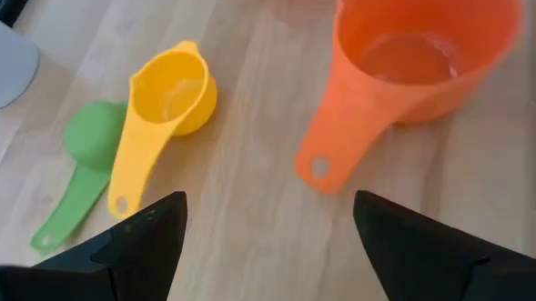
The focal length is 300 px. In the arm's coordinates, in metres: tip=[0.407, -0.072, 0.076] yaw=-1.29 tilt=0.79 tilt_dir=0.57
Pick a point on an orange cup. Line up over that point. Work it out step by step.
Orange cup: at (423, 40)
Going straight down, the gripper lands at: (301, 237)
Error right in the picture ≈ 0.091 m
Error up in the picture ≈ 0.121 m
Picture right, in the arm's axes = (cos(yaw), sin(yaw)) = (cos(-1.29), sin(-1.29)) = (0.277, -0.961)
Picture up, in the arm's axes = (-sin(yaw), cos(yaw)) = (0.961, 0.277)
Move = error right · picture right + error up · picture up = 0.091 · (0.277, -0.961) + 0.121 · (0.961, 0.277) = (0.141, -0.054) m
Target = tip + move = (0.407, -0.072) + (0.141, -0.054) = (0.548, -0.126) m
Distance to move = √(0.141² + (-0.054)²) = 0.151 m
Already lined up (within 0.02 m)? 0.151 ≥ 0.02, so no
